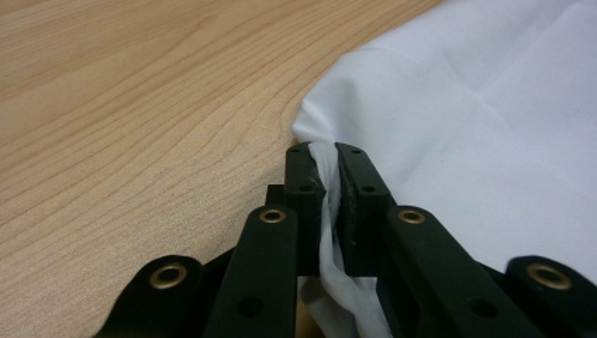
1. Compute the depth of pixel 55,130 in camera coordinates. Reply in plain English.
Pixel 55,130 sits about 11.7 cm away.
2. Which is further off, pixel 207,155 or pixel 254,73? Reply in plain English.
Pixel 254,73 is further.
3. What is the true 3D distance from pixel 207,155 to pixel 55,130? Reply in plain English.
Looks like 6.0 cm.
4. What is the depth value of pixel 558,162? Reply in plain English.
Estimated at 11.5 cm.
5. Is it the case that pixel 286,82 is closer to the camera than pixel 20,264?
no
